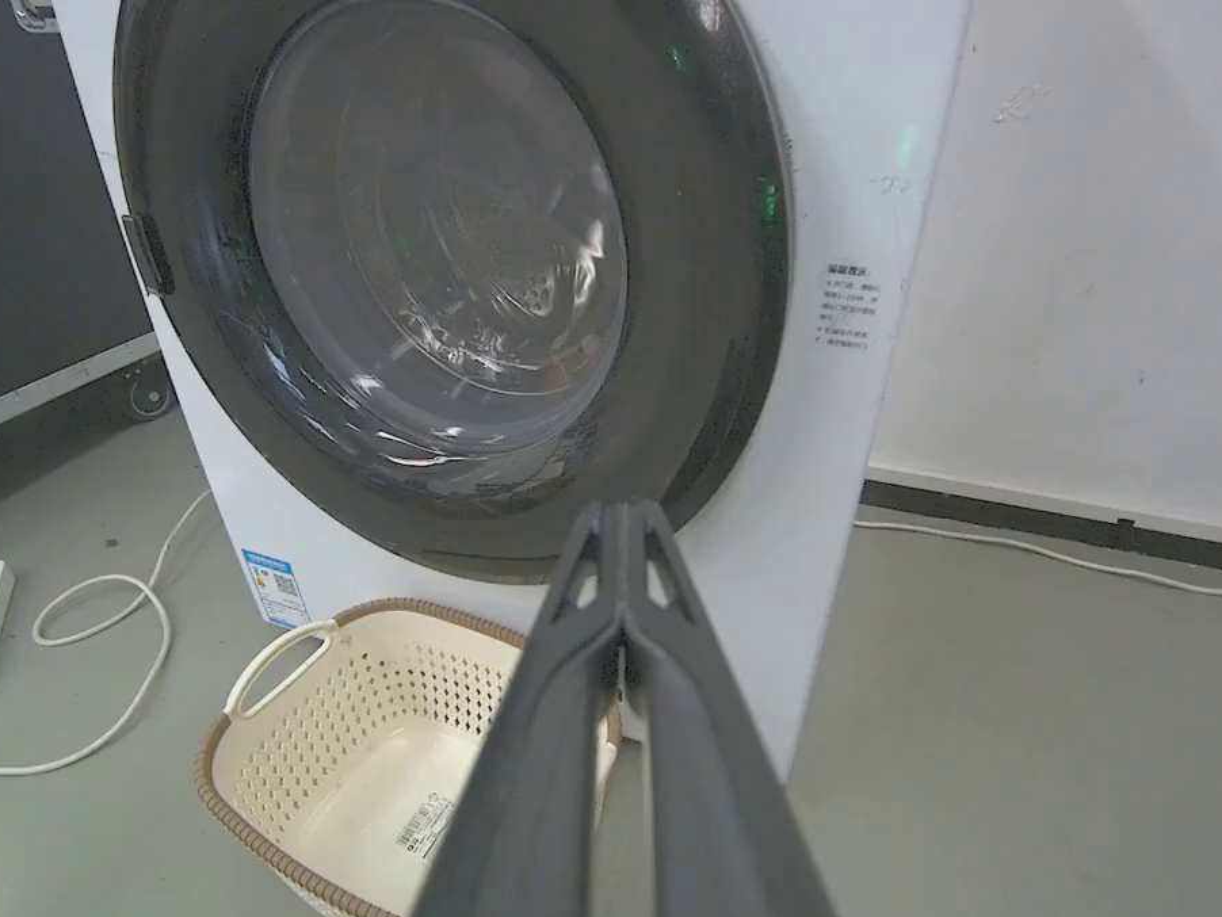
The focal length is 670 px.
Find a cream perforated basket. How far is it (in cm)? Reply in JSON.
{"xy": [335, 763], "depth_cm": 63.2}
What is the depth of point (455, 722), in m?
0.67
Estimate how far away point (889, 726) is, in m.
0.69
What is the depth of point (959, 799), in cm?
62.0
